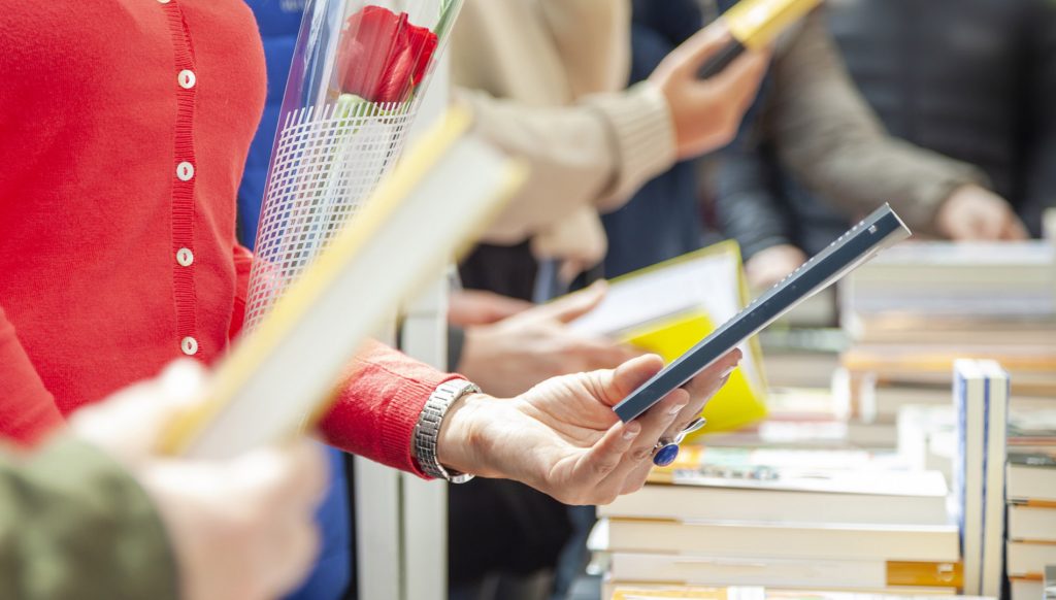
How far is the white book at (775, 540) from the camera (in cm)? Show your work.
Edge pixels: (590, 533), (959, 542)
Real span ≈ 28.5 cm
Span in the image = √((959 − 590)² + (542 − 533)²) = 369 px
Focal length ≈ 2420 px
Distance = focal length × real span / span in the image = 2420 × 28.5 / 369 = 186.9 cm
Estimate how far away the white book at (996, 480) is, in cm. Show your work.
Edge pixels: (996, 363), (991, 596)
Real span ≈ 17.8 cm
Span in the image = √((996 − 991)² + (596 − 363)²) = 233 px
Distance = focal length × real span / span in the image = 2420 × 17.8 / 233 = 184.9 cm
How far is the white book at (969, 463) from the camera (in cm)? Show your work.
Edge pixels: (970, 359), (969, 594)
Real span ≈ 18.0 cm
Span in the image = √((970 − 969)² + (594 − 359)²) = 235 px
Distance = focal length × real span / span in the image = 2420 × 18.0 / 235 = 185.4 cm
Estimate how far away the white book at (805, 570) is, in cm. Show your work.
Edge pixels: (608, 568), (960, 577)
Real span ≈ 27.3 cm
Span in the image = √((960 − 608)² + (577 − 568)²) = 352 px
Distance = focal length × real span / span in the image = 2420 × 27.3 / 352 = 187.7 cm
